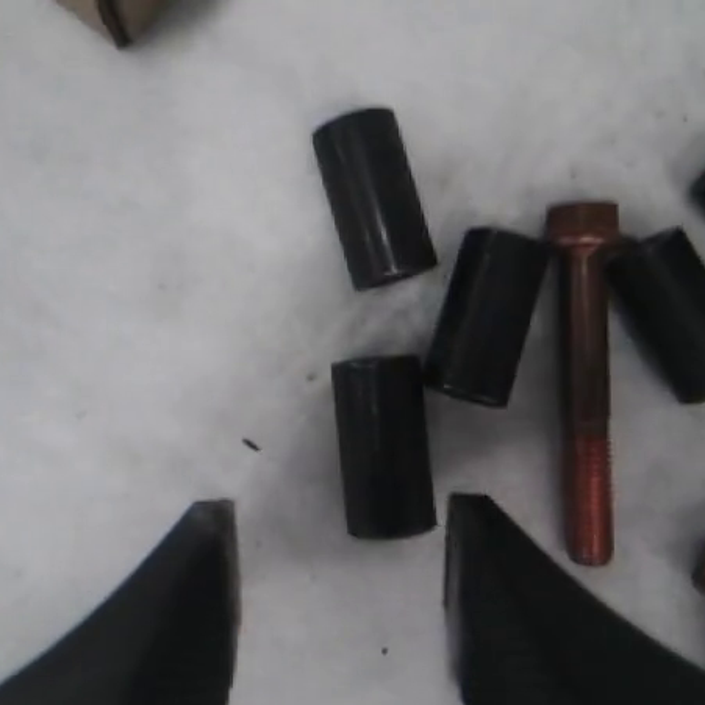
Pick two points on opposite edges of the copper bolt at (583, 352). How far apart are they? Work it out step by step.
Actual span ≈ 7.9 cm
Opposite edges: (583, 202), (583, 563)
Span in the image = 563 - 202 = 361 px
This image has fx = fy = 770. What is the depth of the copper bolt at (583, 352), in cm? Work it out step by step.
Depth = focal length * actual span / span in the image = 770 * 7.9 / 361 = 16.9 cm
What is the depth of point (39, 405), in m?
0.166
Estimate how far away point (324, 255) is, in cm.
17.9
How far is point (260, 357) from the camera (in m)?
0.174
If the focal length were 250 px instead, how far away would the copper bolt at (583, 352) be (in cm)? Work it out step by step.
Depth = focal length * actual span / span in the image = 250 * 7.9 / 361 = 5.5 cm
